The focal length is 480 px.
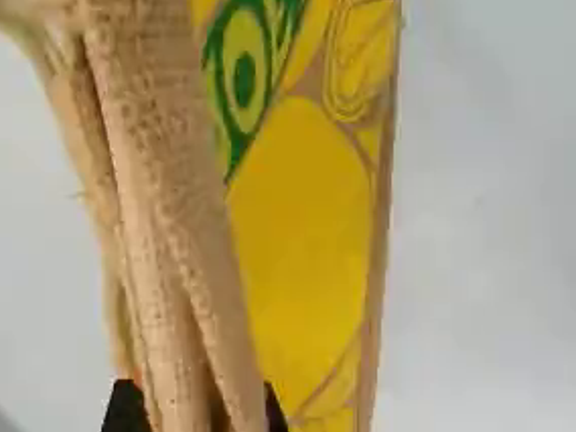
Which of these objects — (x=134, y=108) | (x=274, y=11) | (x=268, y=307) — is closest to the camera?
(x=134, y=108)

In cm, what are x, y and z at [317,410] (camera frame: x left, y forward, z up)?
(-1.8, 28.9, -11.8)

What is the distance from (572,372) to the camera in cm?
68.6

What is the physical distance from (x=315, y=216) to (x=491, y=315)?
20.56 inches

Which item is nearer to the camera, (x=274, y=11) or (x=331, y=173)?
(x=274, y=11)

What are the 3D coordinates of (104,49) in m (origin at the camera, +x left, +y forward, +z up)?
(0.034, 0.090, 0.031)

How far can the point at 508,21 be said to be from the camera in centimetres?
62.4

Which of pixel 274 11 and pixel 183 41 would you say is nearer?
pixel 183 41

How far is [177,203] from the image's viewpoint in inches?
3.69

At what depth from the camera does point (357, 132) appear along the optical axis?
0.263 m

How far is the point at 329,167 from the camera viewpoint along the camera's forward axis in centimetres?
24.8

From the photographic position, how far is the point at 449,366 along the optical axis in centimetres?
70.5

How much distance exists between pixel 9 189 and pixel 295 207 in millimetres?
696

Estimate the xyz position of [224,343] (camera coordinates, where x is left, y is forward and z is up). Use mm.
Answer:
(13, 100, -27)

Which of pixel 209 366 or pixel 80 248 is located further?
pixel 80 248

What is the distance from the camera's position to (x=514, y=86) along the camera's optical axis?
2.082 feet

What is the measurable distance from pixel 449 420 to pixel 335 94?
63.1 cm

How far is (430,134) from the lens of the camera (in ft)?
2.146

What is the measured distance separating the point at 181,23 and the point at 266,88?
8.7 cm

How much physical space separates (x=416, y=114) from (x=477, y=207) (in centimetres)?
13.8

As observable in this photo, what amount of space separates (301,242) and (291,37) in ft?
0.304

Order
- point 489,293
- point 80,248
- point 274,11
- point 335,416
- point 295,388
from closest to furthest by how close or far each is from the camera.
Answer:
point 274,11
point 295,388
point 335,416
point 489,293
point 80,248

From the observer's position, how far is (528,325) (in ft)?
2.239
